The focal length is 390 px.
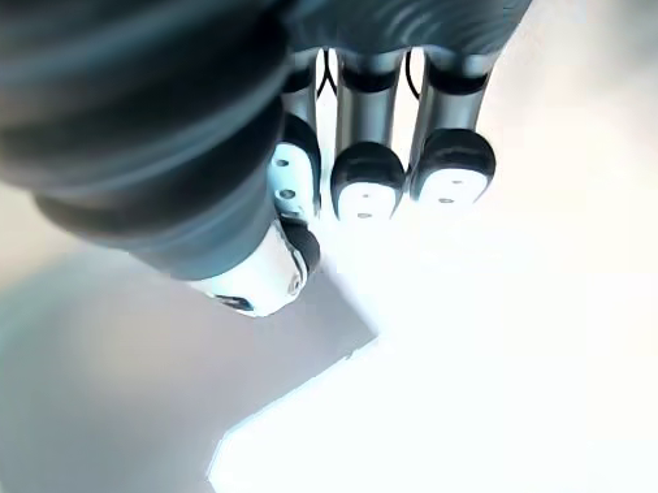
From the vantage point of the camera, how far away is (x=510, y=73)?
0.776ft

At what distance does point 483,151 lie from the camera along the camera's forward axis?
101 mm

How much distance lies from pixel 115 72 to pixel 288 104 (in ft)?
0.22

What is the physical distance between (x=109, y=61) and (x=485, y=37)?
2.69 inches

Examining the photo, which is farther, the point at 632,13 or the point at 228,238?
the point at 632,13

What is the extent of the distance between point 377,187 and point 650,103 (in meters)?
0.19

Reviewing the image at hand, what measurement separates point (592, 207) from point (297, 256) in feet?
0.76

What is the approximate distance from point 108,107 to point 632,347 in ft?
1.25

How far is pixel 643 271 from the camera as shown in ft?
0.87

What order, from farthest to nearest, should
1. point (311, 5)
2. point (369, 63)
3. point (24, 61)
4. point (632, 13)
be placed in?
point (632, 13), point (369, 63), point (311, 5), point (24, 61)

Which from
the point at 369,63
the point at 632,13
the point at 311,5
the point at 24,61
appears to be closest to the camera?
the point at 24,61

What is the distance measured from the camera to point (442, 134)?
0.343 feet

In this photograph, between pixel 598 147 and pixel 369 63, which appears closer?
pixel 369 63

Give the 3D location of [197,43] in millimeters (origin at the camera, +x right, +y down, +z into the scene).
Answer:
(-17, -26, 52)

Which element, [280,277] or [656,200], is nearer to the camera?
[280,277]

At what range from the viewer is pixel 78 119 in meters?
0.05

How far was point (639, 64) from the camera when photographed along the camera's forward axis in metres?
0.20

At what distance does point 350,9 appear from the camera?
6.7 centimetres

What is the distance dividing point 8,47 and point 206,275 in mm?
49

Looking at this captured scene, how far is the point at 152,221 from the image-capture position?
63 millimetres

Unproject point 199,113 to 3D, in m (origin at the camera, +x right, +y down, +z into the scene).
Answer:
(-0.018, -0.018, 0.055)

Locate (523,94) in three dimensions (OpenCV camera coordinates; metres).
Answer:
(0.116, -0.091, 0.240)

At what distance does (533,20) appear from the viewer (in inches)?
8.47
